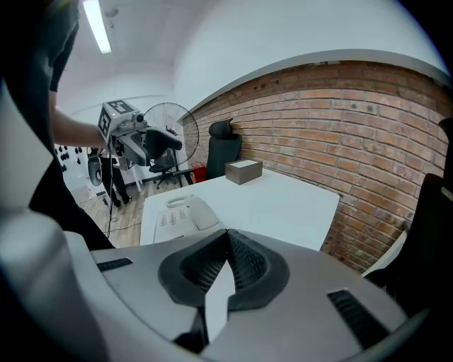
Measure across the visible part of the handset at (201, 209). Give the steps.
Real span: about 5.2 cm
Opposite edges: (191, 216), (208, 206)
Span in pixels = sqrt((208 - 191)^2 + (216 - 206)^2) = 20 px
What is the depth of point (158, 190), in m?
2.091
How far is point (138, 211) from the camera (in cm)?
145.6
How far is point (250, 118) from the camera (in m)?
0.823
